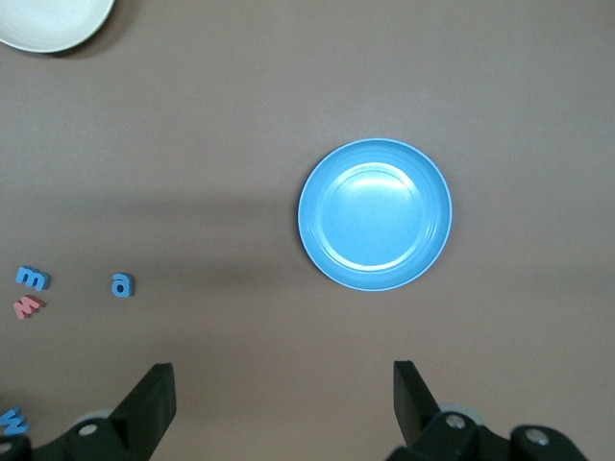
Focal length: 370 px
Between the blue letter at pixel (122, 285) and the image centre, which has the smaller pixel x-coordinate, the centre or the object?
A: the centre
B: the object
B
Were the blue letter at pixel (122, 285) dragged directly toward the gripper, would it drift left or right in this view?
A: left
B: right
B
